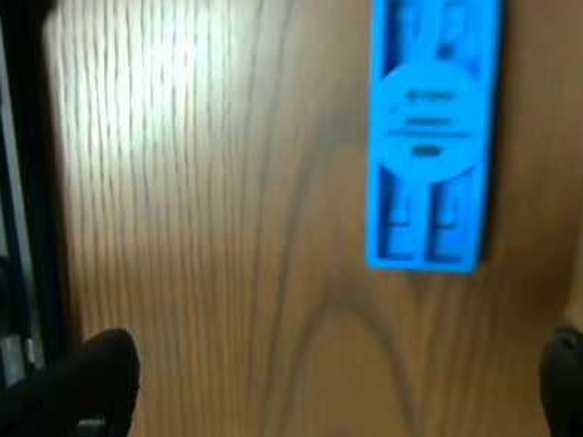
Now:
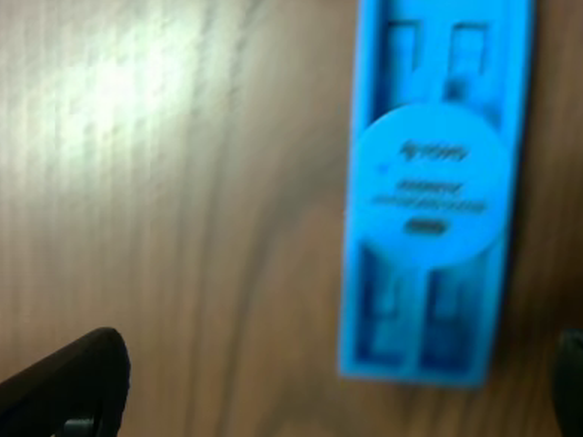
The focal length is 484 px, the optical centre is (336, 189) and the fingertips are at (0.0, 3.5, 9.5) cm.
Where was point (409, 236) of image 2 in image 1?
[414, 158]
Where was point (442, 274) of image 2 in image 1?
[440, 186]
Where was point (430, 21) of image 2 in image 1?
[426, 0]
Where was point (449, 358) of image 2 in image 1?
[448, 252]
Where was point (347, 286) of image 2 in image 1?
[370, 197]
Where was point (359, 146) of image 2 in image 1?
[376, 93]
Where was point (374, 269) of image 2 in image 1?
[390, 184]
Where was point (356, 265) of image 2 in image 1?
[377, 181]
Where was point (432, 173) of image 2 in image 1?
[429, 111]
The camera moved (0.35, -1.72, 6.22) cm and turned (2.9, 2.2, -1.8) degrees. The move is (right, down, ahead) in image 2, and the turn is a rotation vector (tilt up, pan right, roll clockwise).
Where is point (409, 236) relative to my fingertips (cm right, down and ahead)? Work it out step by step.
In image 1: (414, 158)
Lens distortion: small
Without the rotation = (414, 158) rotated by (-2.9, -2.2, 1.8) degrees = (395, 185)
Disparity in y = 185 - 236 = -51 px
Pixels from centre = 185 - 189 = -4 px
Depth = (focal length * move down - pixels from centre * move ahead) / disparity = (484 * (-1.72) - (-4) * 6.22) / (-51) = (-832.48 - (-24.88)) / (-51) = -807.6 / (-51) = 15.8 cm
Right of the camera = (x - centre x) * depth / focal length = (409 - 336) * 15.8 / 484 = 2.4 cm
Down from the camera = (y - centre y) * depth / focal length = (236 - 189) * 15.8 / 484 = 1.5 cm
Offset = (right, down, depth) - fingertips = (2.4, 1.5, 15.8) - (0.0, 3.5, 9.5) = (2.4, -2.0, 6.3) cm
Is that point where the fingertips would close? no
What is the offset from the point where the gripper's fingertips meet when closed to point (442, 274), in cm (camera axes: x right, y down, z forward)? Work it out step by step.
In image 1: (440, 186)
Lens distortion: small
Without the rotation = (440, 186) rotated by (-2.9, -2.2, 1.8) degrees = (420, 213)
Disparity in y = 213 - 274 = -61 px
Pixels from centre = 213 - 189 = 24 px
Depth = (focal length * move down - pixels from centre * move ahead) / disparity = (484 * (-1.72) - 24 * 6.22) / (-61) = (-832.48 - 149.28) / (-61) = -981.76 / (-61) = 16.1 cm
Right of the camera = (x - centre x) * depth / focal length = (442 - 336) * 16.1 / 484 = 3.5 cm
Down from the camera = (y - centre y) * depth / focal length = (274 - 189) * 16.1 / 484 = 2.8 cm
Offset = (right, down, depth) - fingertips = (3.5, 2.8, 16.1) - (0.0, 3.5, 9.5) = (3.5, -0.7, 6.6) cm
Is that point where the fingertips would close? no
